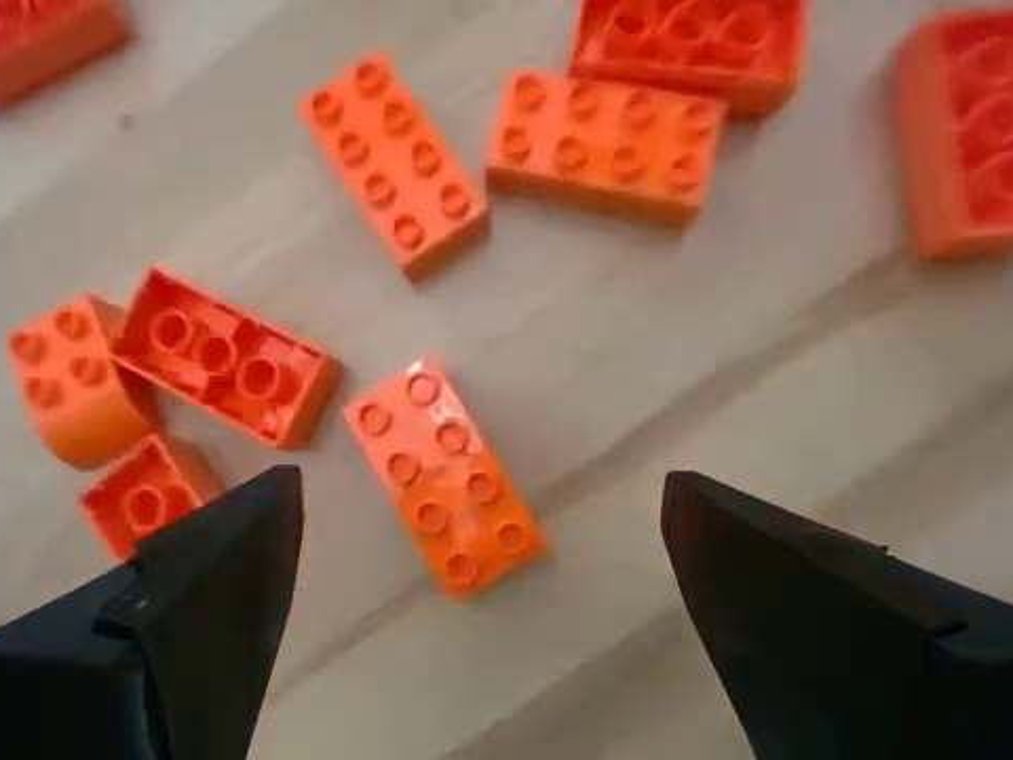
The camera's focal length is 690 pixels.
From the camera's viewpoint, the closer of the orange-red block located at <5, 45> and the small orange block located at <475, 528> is the small orange block.
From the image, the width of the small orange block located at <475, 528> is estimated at 3.1 cm.
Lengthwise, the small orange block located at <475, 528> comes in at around 6.4 cm.
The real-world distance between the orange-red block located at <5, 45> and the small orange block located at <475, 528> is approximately 22.4 cm.
